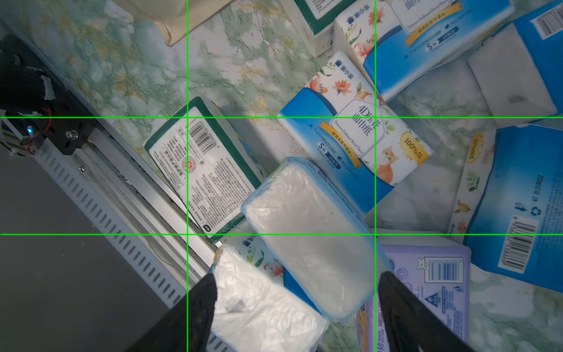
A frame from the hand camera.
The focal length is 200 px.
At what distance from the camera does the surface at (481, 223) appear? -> The camera is 0.200 m from the surface at (481, 223).
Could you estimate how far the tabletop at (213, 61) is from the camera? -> Somewhere near 0.279 m.
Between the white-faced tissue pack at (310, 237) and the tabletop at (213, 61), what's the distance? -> The distance is about 0.269 m.
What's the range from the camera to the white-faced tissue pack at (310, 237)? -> Approximately 0.134 m.
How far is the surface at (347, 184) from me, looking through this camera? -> The depth is 0.200 m.
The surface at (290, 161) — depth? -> It's about 0.136 m away.
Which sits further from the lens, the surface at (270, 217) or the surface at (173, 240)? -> The surface at (173, 240) is further away.
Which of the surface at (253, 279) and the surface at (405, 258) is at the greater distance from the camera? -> The surface at (405, 258) is further away.
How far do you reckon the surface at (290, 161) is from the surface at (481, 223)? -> Approximately 0.212 m.
